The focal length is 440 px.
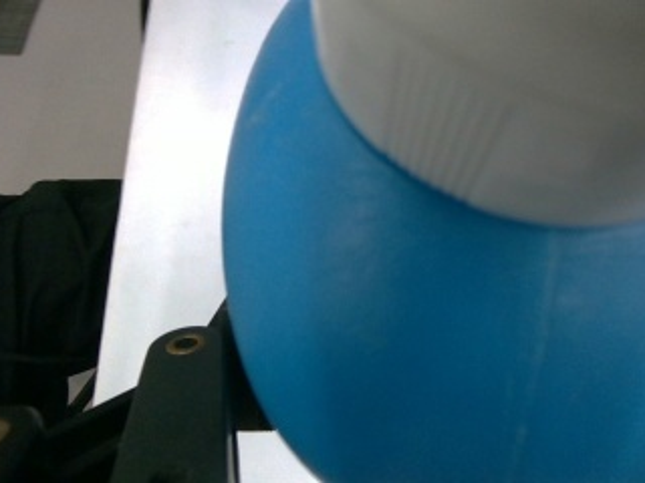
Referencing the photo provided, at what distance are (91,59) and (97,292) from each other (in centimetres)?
94.4

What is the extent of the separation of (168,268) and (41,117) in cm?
99.5

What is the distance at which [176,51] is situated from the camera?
0.325 m

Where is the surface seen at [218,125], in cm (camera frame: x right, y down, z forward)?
(-6.8, -7.7, 29.8)

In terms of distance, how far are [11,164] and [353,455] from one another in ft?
3.820

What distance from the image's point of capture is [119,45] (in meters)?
1.118

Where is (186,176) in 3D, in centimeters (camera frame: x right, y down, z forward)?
(-8.5, -4.1, 28.4)

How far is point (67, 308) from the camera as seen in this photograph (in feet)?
1.223

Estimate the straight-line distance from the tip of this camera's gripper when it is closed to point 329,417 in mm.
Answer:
55

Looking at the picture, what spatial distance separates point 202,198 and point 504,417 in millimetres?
247

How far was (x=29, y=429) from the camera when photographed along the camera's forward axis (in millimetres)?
68

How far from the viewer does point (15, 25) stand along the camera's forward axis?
1154 millimetres

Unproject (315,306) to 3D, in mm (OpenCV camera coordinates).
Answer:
(-1, 9, 61)

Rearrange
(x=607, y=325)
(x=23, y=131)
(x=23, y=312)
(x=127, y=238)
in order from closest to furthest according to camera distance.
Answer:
(x=607, y=325)
(x=127, y=238)
(x=23, y=312)
(x=23, y=131)

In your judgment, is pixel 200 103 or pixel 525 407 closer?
pixel 525 407

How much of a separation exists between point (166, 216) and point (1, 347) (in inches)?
7.65

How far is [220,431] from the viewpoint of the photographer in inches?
2.50

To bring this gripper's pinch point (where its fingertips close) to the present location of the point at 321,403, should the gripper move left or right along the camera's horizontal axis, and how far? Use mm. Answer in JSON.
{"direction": "left", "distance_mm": 19}

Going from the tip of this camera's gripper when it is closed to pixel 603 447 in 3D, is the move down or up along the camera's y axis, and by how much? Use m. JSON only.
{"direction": "down", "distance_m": 0.021}

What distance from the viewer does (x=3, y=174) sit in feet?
3.240

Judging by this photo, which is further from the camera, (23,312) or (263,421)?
(23,312)

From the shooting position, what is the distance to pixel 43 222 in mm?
381

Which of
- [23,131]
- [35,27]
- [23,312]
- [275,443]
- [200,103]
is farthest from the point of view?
[35,27]

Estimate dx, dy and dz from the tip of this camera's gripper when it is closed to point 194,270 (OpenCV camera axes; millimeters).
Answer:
(-91, 10, 147)

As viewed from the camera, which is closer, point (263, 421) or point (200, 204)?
point (263, 421)

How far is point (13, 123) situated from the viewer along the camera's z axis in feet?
3.401

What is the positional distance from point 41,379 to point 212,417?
0.374 m
